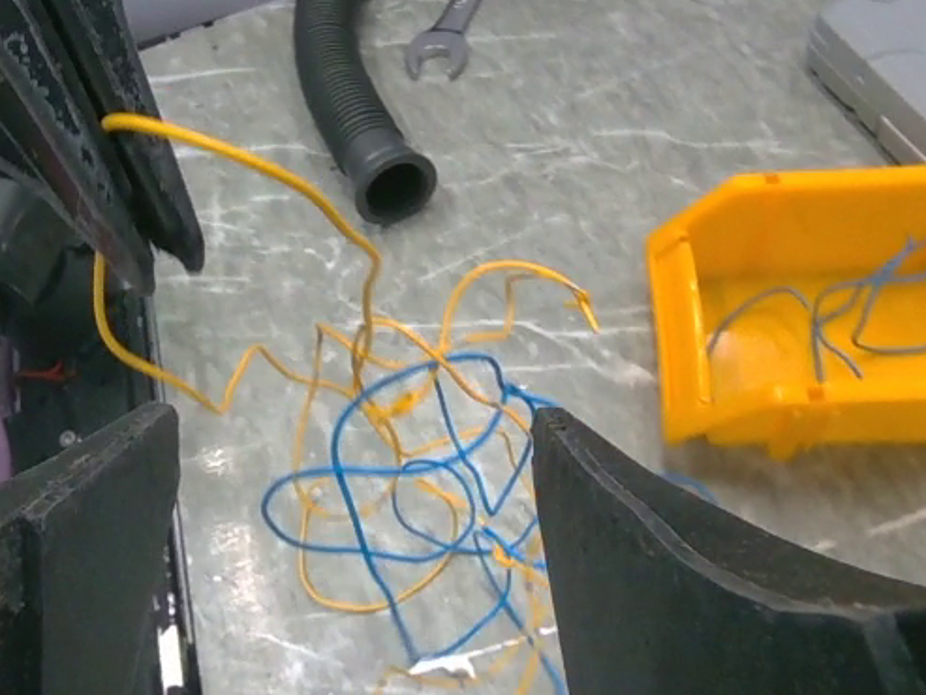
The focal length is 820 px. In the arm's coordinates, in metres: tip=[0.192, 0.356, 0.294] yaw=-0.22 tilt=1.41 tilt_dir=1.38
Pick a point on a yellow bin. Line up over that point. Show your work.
Yellow bin: pixel (887, 308)
Where the gripper would land: (489, 658)
Gap right in the image ≈ 0.221 m
Gap up in the image ≈ 0.165 m
Image right, in the arm's axes = (cos(yaw), sin(yaw)) = (cos(-0.22), sin(-0.22)) = (0.976, -0.218)
Image up, in the arm's axes = (-sin(yaw), cos(yaw)) = (0.218, 0.976)
Move = gap right × image right + gap up × image up = 0.221 × (0.976, -0.218) + 0.165 × (0.218, 0.976) = (0.252, 0.113) m
Target = tip + move = (0.192, 0.356) + (0.252, 0.113) = (0.444, 0.469) m
Length of the move = √(0.252² + 0.113²) = 0.276 m
Lined up before the move (within 0.02 m)? 0.276 ≥ 0.02, so no
